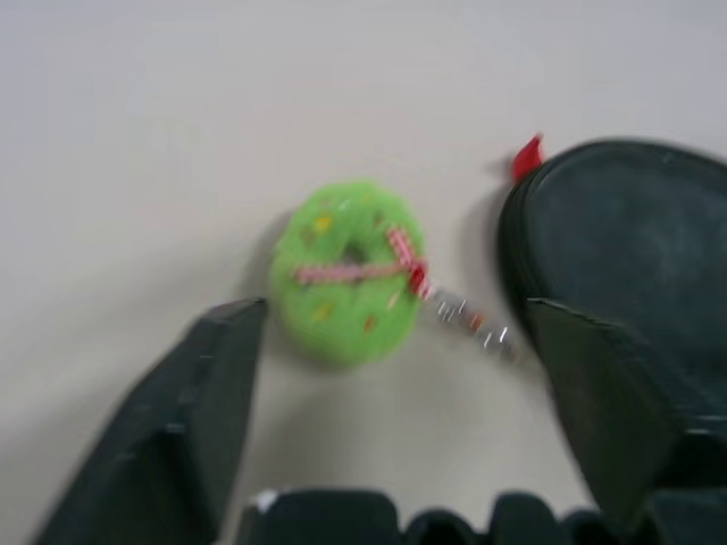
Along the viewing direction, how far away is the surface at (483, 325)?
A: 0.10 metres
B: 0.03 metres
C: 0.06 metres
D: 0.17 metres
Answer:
D
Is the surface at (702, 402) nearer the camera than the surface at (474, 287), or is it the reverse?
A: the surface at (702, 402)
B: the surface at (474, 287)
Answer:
A
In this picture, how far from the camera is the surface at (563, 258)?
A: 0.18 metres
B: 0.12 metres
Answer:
A
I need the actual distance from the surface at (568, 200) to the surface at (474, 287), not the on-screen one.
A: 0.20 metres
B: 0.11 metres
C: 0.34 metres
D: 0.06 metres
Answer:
D
